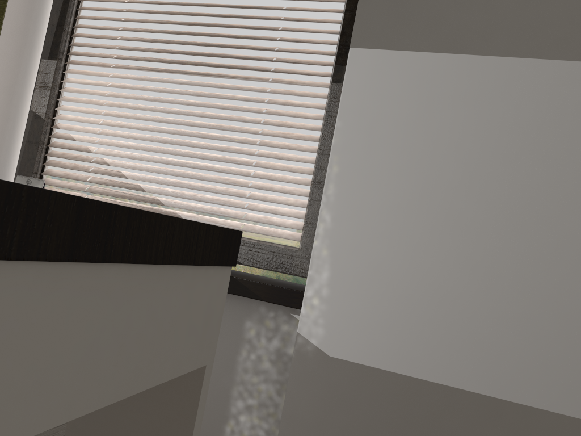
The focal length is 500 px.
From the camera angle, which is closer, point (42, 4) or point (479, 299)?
point (479, 299)

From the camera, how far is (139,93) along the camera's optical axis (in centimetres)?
1019

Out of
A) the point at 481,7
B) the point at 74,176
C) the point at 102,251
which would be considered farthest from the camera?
the point at 74,176

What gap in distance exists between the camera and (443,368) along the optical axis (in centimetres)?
113

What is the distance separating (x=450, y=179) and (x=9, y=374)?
101 centimetres

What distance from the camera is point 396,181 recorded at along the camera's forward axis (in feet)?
3.94

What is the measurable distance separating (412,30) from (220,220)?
2.70ft

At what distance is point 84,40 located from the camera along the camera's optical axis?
9.54 metres

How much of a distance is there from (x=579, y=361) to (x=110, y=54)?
175cm

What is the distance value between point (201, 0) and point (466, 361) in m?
11.1

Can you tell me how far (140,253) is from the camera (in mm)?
497

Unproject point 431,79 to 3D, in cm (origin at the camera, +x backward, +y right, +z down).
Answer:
(-120, 34, -33)

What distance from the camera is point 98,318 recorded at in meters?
0.46

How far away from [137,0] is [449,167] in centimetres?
133

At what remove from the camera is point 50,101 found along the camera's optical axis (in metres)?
1.85

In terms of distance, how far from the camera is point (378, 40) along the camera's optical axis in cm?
125

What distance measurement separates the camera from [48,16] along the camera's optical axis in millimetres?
1913

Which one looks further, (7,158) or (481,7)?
(7,158)

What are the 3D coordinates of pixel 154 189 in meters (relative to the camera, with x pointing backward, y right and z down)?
(-1.73, -0.47, -0.10)

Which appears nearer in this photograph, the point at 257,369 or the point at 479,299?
the point at 479,299

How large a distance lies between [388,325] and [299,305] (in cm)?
24

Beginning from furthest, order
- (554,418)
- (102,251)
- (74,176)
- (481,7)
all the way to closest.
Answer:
(74,176) → (481,7) → (554,418) → (102,251)

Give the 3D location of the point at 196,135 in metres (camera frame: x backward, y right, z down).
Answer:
(-1.70, -0.32, -0.28)
